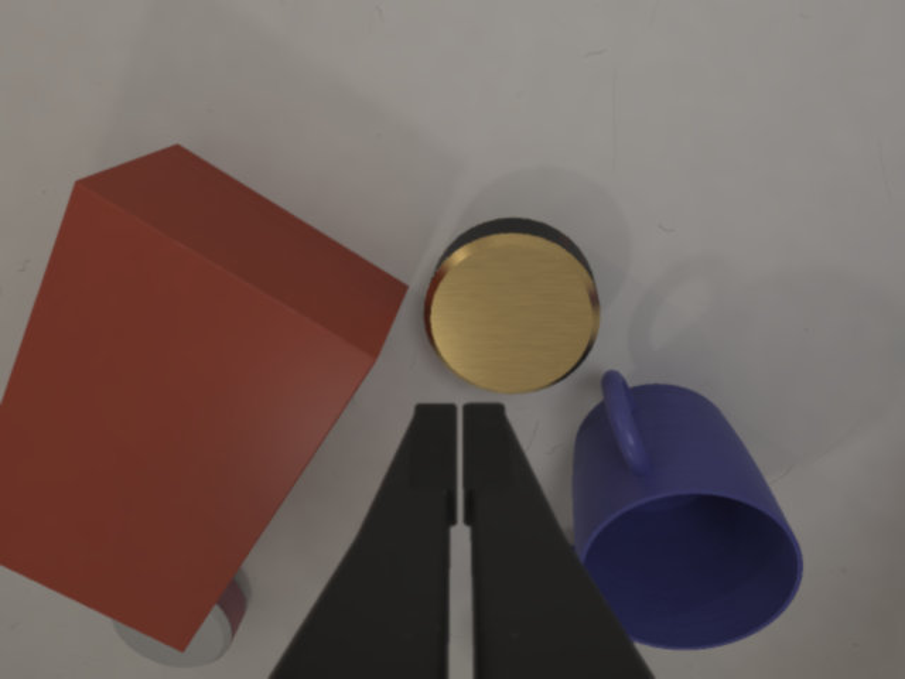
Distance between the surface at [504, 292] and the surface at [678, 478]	112 mm
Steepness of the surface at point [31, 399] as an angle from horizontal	0 degrees
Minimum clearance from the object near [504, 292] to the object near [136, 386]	12 mm
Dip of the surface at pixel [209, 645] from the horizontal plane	0 degrees
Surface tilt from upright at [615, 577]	1 degree
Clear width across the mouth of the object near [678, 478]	92 mm
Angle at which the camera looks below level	63 degrees
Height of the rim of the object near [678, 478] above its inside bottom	91 mm
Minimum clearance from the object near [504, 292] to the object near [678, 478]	11 mm
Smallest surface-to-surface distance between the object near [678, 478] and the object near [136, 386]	102 mm
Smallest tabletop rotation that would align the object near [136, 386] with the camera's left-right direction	58 degrees
